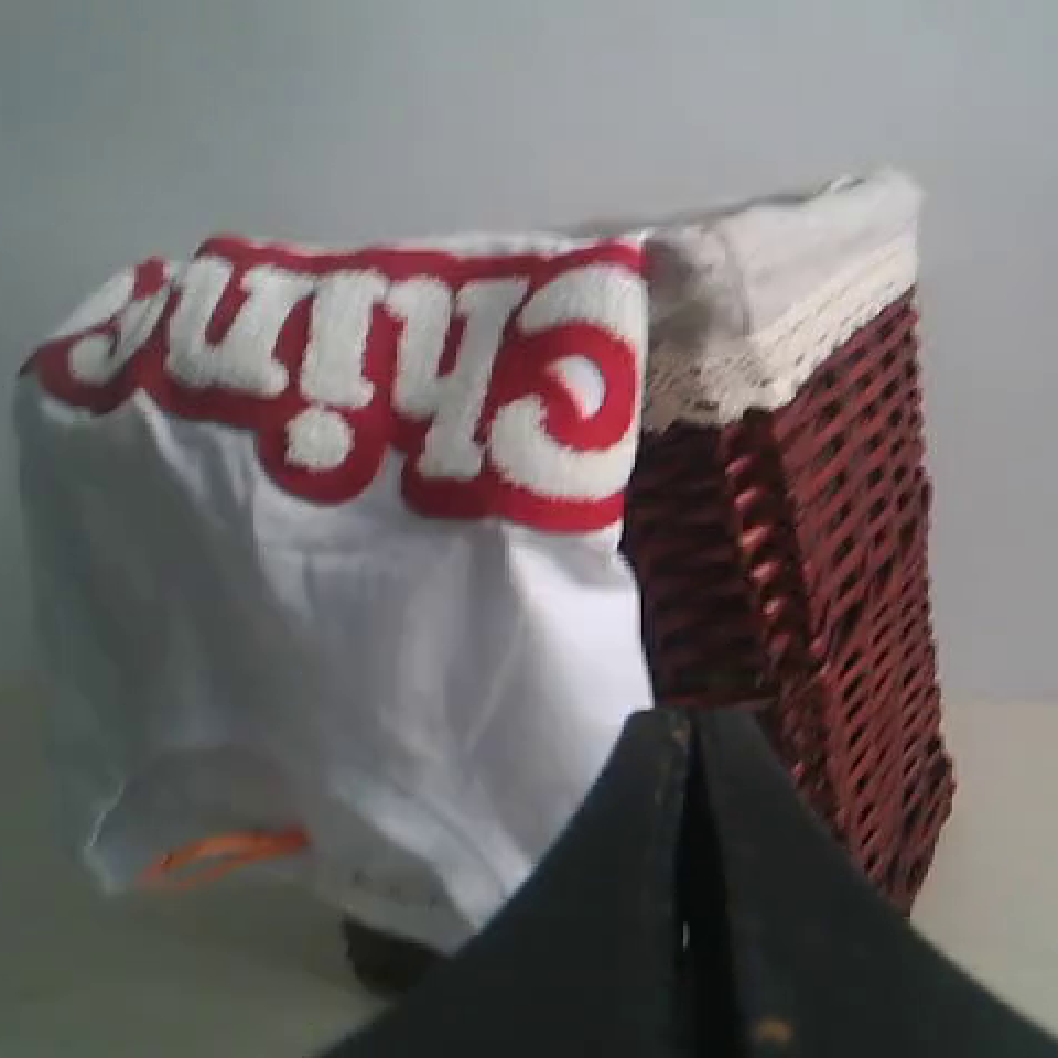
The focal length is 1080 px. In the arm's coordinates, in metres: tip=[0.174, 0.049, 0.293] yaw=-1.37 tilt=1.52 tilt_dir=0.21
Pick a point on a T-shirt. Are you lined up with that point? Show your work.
T-shirt: at (340, 574)
Spot straight below the gripper: below the image
Offset right in the image ~ -0.114 m
Offset up in the image ~ 0.194 m
Image right, in the arm's axes = (cos(yaw), sin(yaw)) = (cos(-1.37), sin(-1.37)) = (0.199, -0.980)
Image up, in the arm's axes = (-sin(yaw), cos(yaw)) = (0.980, 0.199)
Move = offset right * image right + offset up * image up = -0.114 * (0.199, -0.980) + 0.194 * (0.980, 0.199) = (0.167, 0.150) m
Goal = tip + move = (0.174, 0.049) + (0.167, 0.150) = (0.341, 0.199) m
Distance to move = sqrt(0.167**2 + 0.150**2) = 0.224 m
Lined up (within 0.02 m)? 0.224 >= 0.02, so no
